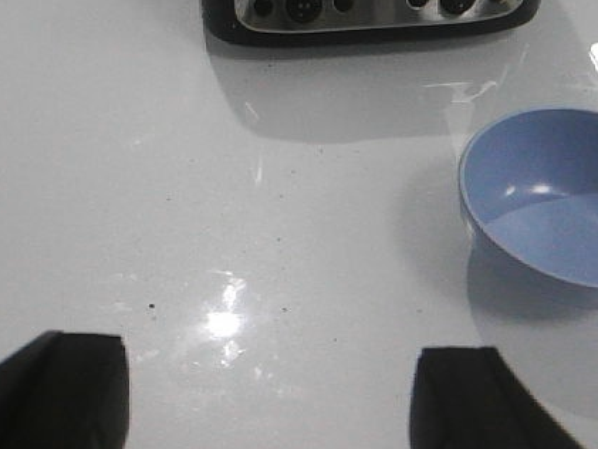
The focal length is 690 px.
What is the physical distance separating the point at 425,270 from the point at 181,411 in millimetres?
166

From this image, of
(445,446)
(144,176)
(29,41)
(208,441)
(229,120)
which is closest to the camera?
(445,446)

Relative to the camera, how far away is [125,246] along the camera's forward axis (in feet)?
1.424

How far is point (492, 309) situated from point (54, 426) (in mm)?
349

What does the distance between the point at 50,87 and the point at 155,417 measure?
0.955ft

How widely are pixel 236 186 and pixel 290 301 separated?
99mm

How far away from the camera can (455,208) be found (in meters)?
0.456

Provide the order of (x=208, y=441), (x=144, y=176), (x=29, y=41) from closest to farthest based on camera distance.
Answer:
1. (x=208, y=441)
2. (x=144, y=176)
3. (x=29, y=41)

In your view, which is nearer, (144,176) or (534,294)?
(534,294)

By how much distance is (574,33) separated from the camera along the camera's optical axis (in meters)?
0.573

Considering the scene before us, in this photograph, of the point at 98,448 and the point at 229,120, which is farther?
the point at 229,120

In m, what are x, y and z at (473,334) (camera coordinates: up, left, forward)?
(-0.062, -0.098, 0.396)

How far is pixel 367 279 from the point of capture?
1.374 ft

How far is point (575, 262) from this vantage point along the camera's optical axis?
0.424 metres

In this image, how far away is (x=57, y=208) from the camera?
1.491 feet

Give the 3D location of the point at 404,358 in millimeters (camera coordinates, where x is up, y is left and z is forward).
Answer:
(-74, -58, 385)

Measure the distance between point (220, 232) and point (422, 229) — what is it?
128 millimetres

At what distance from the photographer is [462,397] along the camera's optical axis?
98 millimetres

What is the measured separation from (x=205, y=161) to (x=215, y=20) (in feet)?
0.404

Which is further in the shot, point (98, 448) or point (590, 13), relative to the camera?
point (590, 13)

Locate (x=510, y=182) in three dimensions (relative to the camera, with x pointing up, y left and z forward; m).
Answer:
(0.027, -0.134, 0.447)

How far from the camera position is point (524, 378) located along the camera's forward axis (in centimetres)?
37.9

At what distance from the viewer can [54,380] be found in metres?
0.098
